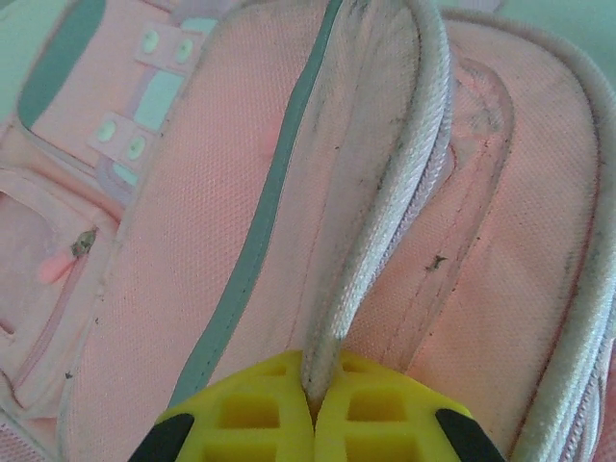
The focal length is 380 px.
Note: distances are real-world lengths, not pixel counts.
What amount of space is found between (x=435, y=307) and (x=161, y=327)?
0.098 metres

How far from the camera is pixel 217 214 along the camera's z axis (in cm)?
13.6

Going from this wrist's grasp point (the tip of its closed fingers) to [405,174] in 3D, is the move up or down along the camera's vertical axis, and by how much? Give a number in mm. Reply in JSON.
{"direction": "up", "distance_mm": 46}

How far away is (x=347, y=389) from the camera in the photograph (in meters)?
0.071

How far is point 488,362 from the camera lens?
8.8cm

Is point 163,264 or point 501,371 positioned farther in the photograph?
point 163,264

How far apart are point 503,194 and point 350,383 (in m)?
0.063

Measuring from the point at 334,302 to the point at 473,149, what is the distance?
58mm

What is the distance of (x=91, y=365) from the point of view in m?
0.142

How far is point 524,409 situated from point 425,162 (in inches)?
2.25

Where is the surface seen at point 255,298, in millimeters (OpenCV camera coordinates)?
(-18, 23, 125)

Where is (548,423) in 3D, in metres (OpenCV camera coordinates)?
(0.049, 0.040, 0.077)

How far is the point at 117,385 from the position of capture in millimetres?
139

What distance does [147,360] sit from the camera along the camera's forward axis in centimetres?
13.8

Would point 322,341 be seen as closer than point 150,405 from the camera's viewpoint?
Yes

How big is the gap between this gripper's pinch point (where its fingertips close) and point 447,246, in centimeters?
4.5

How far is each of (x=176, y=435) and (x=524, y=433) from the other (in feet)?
0.230

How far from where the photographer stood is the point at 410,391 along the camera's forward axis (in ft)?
0.228

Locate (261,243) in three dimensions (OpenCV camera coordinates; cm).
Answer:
(-1.6, 0.5, 12.9)

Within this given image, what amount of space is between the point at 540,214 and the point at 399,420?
0.063 meters

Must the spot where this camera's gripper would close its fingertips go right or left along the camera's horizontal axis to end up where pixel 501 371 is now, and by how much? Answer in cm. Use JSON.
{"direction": "right", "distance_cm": 4.2}

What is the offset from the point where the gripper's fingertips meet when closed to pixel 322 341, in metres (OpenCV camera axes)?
(0.001, -0.012, -0.016)

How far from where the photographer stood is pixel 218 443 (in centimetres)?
5.8

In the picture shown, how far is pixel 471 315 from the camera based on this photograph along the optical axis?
9.4 centimetres

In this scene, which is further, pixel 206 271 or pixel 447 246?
pixel 206 271
